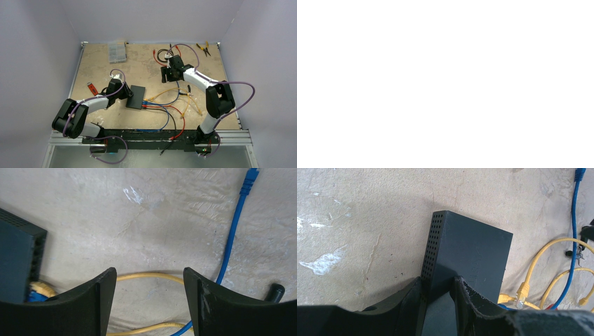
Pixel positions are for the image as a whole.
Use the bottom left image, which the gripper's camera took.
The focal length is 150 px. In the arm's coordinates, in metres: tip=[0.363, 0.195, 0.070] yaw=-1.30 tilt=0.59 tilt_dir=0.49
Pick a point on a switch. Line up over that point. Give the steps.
Switch: at (14, 262)
Where the gripper would land: (155, 263)
Gap right in the image ≈ -0.186 m
Gap up in the image ≈ 0.002 m
Image right, in the arm's axes = (cos(yaw), sin(yaw)) = (cos(-1.30), sin(-1.30)) = (0.267, -0.964)
Image up, in the arm's axes = (-sin(yaw), cos(yaw)) = (0.964, 0.267)
Move = gap right * image right + gap up * image up = -0.186 * (0.267, -0.964) + 0.002 * (0.964, 0.267) = (-0.048, 0.180) m
Goal = tip + move = (0.363, 0.195) + (-0.048, 0.180) = (0.315, 0.375) m
Length of the move = sqrt((-0.048)^2 + 0.180^2) = 0.186 m
Already lined up (within 0.02 m)? 0.186 >= 0.02, so no
